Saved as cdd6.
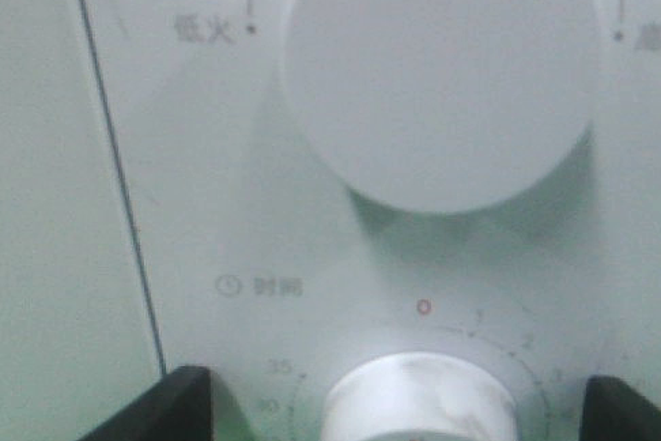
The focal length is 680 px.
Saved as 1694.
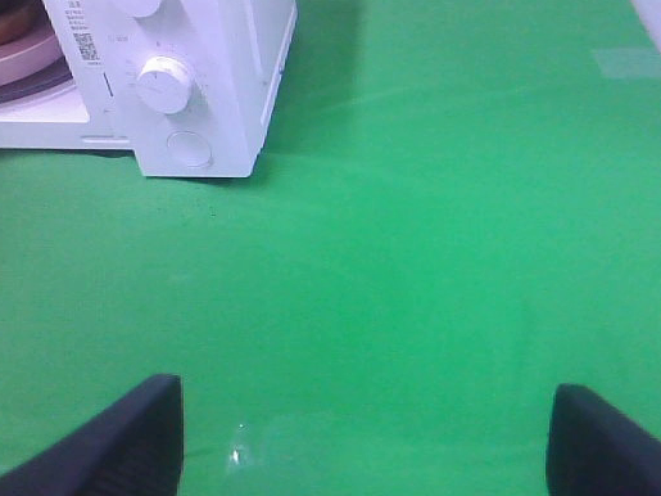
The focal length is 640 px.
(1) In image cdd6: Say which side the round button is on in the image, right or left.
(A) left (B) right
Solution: (B) right
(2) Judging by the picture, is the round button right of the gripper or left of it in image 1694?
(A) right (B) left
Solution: (B) left
